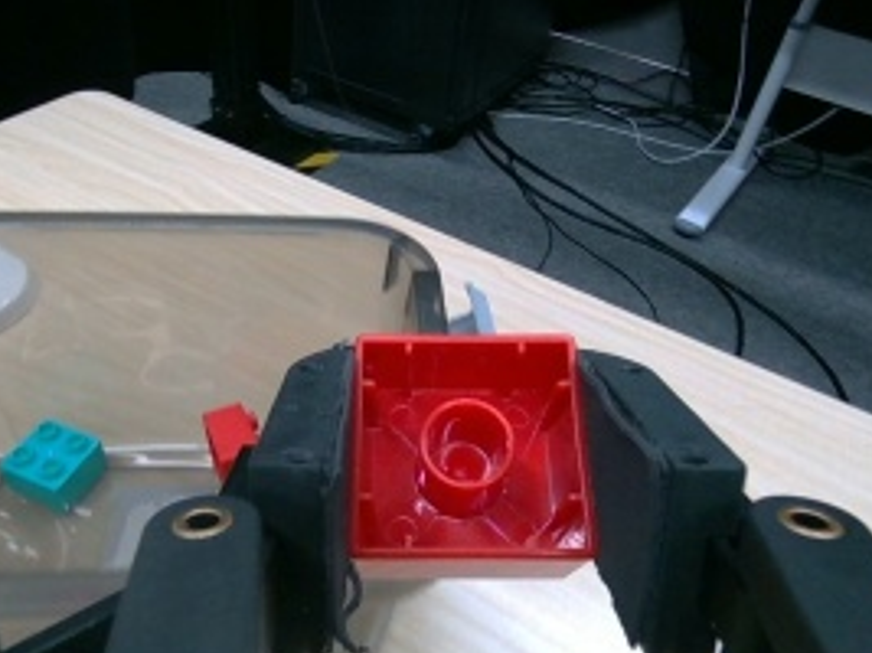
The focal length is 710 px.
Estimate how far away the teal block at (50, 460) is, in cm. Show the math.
Actual span: about 3.6 cm
Opposite edges: (29, 439), (84, 494)
Span in pixels = sqrt((84 - 29)^2 + (494 - 439)^2) = 78 px
Depth = focal length * actual span / span in pixels = 710 * 3.6 / 78 = 32.8 cm
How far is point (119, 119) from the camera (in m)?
0.597
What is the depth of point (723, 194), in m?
1.750
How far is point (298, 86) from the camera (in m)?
1.909
